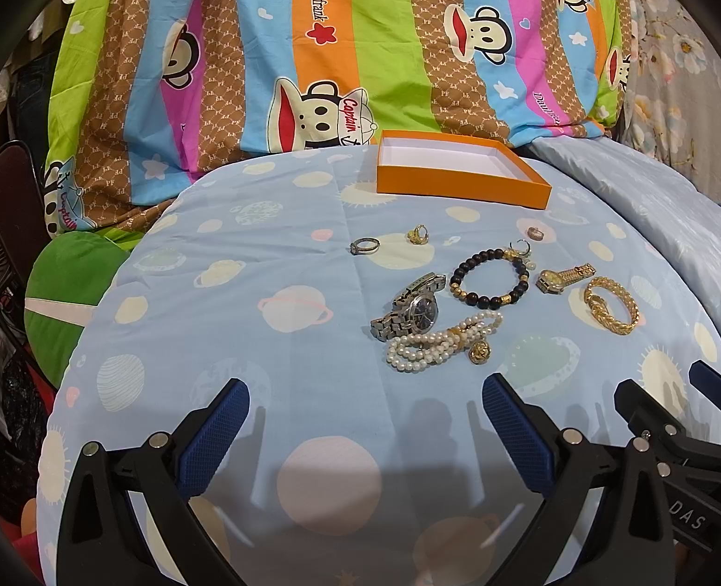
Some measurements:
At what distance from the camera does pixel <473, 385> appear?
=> Approximately 13.8 cm
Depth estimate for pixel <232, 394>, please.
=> Approximately 9.6 cm
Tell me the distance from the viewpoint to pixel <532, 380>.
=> Approximately 13.4 cm
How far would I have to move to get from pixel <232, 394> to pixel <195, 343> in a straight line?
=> Approximately 8.9 cm
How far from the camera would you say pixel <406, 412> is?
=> Approximately 13.0 cm
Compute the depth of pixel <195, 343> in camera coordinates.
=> Approximately 16.2 cm
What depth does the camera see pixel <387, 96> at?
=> Approximately 47.7 cm
